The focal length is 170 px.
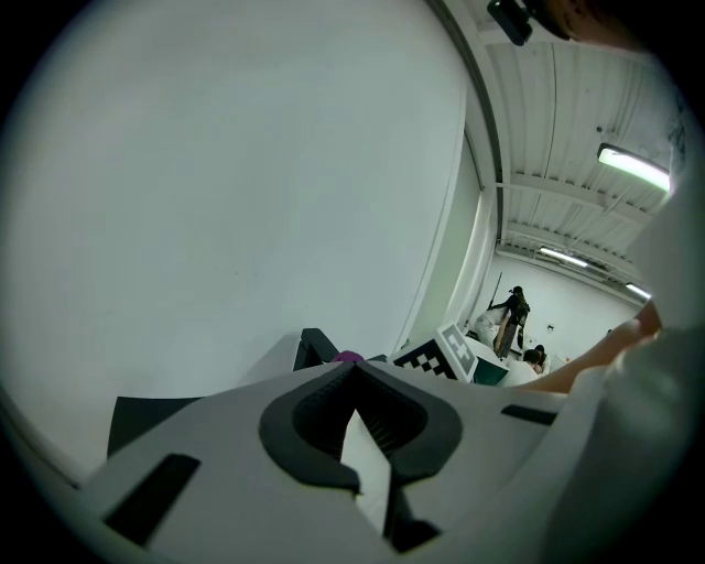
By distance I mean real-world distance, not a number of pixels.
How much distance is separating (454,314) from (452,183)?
1.835 m

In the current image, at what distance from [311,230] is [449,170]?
2.331ft

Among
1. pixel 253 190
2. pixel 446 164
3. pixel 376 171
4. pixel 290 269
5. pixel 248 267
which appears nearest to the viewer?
pixel 253 190

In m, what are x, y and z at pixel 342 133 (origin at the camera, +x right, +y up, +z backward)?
(-0.023, 0.301, -0.271)

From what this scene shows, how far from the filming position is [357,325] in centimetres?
49.1

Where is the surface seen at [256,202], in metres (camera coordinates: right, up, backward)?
(-0.155, 0.127, -0.227)

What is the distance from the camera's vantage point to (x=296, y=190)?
0.263m

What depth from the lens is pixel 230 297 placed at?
24.4 centimetres

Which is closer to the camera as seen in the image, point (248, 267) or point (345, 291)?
point (248, 267)

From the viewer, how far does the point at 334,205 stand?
0.322m

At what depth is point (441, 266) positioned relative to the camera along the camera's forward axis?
1.324 m

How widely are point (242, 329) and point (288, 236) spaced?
0.195 metres

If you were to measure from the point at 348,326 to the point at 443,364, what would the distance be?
1.123ft

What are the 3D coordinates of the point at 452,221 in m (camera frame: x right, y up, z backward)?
(0.831, 0.505, -1.239)

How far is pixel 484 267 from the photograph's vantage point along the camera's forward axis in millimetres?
2646

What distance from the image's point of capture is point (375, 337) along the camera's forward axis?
57.9 cm

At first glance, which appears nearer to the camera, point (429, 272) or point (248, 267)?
point (248, 267)

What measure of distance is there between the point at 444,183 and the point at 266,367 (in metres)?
0.884

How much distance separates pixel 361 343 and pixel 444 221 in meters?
0.626

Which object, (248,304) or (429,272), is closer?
(248,304)

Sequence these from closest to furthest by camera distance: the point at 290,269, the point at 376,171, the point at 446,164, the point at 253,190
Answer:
1. the point at 253,190
2. the point at 290,269
3. the point at 376,171
4. the point at 446,164

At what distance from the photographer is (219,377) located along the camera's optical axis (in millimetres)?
253

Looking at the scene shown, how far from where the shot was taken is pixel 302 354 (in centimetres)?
28.0
